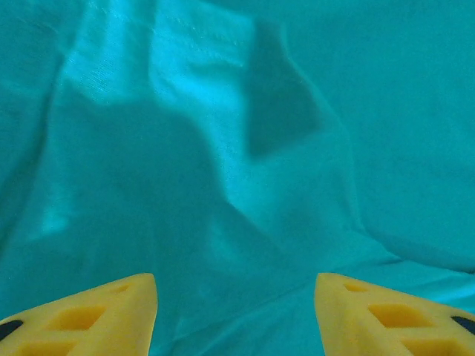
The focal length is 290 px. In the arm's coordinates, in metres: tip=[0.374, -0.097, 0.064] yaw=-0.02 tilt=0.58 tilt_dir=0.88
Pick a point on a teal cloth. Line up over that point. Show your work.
Teal cloth: at (234, 150)
Spot straight below the gripper: (201, 257)
Gap right in the picture ≈ 0.016 m
Gap up in the picture ≈ 0.047 m
Picture right, in the arm's axes = (cos(yaw), sin(yaw)) = (cos(-0.02), sin(-0.02)) = (1.000, -0.020)
Picture up, in the arm's axes = (-sin(yaw), cos(yaw)) = (0.020, 1.000)
Move = gap right · picture right + gap up · picture up = 0.016 · (1.000, -0.020) + 0.047 · (0.020, 1.000) = (0.017, 0.047) m
Target = tip + move = (0.374, -0.097) + (0.017, 0.047) = (0.391, -0.050) m
Length of the move = √(0.017² + 0.047²) = 0.050 m
Lined up before the move (within 0.02 m)? 0.050 ≥ 0.02, so no
